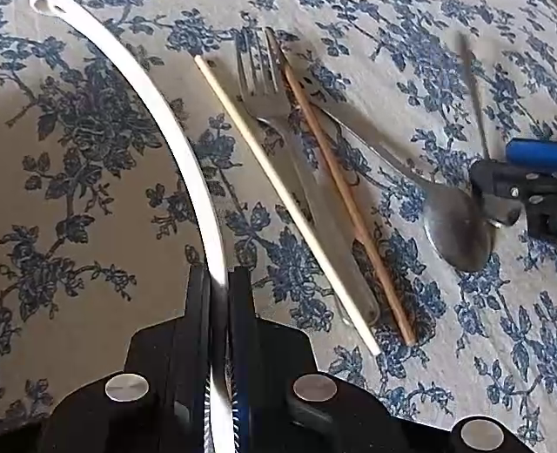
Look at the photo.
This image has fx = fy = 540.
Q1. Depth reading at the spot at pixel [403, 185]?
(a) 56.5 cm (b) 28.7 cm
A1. b

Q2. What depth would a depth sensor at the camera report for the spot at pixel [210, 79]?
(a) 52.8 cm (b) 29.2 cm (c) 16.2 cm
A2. b

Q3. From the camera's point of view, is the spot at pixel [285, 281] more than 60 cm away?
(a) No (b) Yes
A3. a

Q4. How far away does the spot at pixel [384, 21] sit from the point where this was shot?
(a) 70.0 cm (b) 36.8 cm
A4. b

